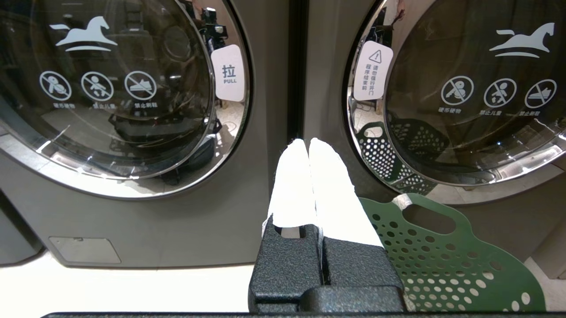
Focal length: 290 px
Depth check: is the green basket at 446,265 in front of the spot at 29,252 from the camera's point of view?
yep
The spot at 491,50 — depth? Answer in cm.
About 47.3cm.
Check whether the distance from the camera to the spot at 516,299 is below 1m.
yep
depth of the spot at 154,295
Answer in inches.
Somewhere near 30.5in.
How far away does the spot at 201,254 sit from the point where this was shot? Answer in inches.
It's roughly 31.4in from the lens.
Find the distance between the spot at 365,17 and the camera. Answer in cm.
I'd say 44.1cm.
